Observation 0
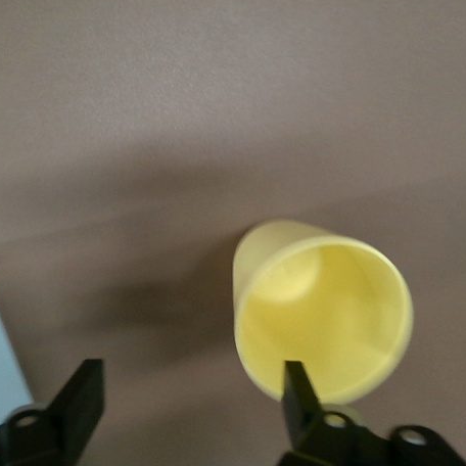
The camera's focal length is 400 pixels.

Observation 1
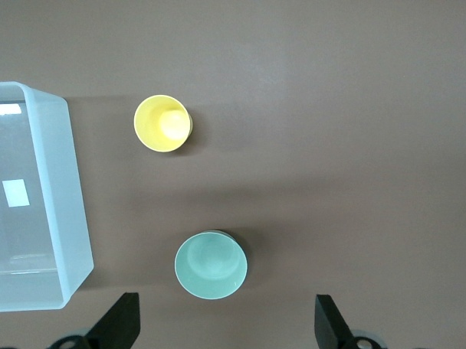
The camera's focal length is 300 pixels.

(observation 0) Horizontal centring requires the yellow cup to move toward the left.
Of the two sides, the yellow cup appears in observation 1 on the left.
